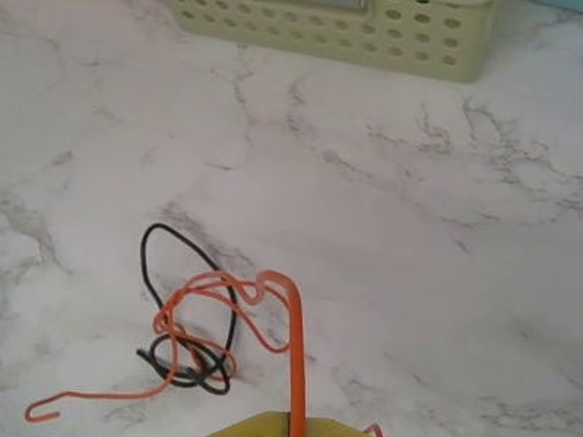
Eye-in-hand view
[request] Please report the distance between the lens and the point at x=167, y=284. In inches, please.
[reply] 12.4 inches or so.
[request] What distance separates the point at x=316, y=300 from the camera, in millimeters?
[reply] I'd estimate 297 millimeters.
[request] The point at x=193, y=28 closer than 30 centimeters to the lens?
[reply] Nope.
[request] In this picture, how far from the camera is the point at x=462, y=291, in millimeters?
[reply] The camera is 284 millimeters from the point at x=462, y=291.
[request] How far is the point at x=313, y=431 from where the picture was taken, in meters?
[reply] Around 0.083 meters.
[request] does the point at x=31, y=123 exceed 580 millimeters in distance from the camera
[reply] Nope.
